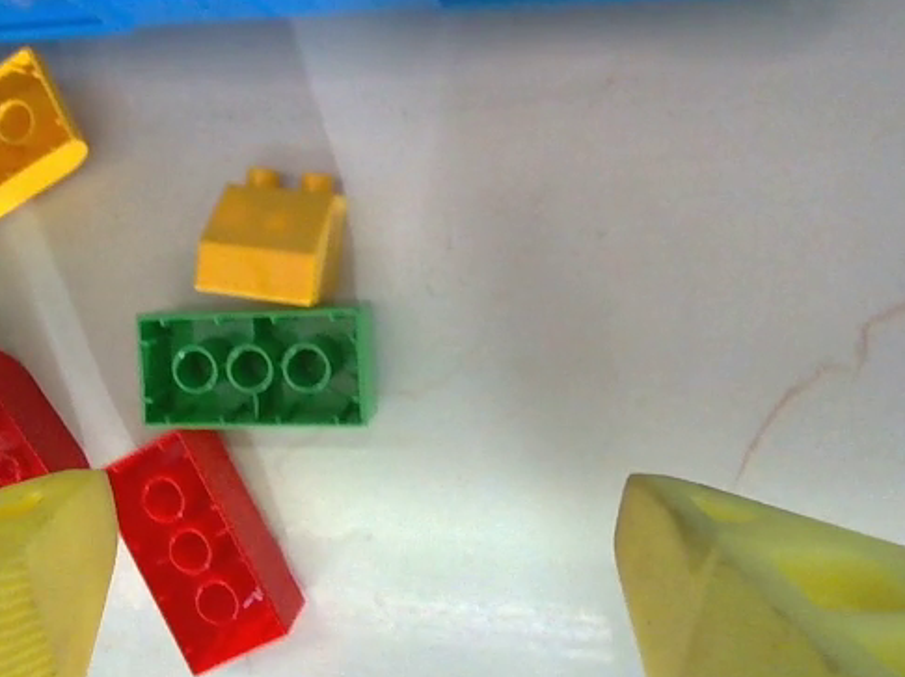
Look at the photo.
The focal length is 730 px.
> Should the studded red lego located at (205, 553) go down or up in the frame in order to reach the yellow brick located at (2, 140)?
up
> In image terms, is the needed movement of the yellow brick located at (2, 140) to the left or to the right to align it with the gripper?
right
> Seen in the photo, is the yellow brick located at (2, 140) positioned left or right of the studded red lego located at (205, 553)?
left
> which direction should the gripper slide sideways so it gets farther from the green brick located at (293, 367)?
right
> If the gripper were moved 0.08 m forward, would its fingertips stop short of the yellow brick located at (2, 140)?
yes
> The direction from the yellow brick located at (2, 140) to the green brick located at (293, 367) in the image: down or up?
down
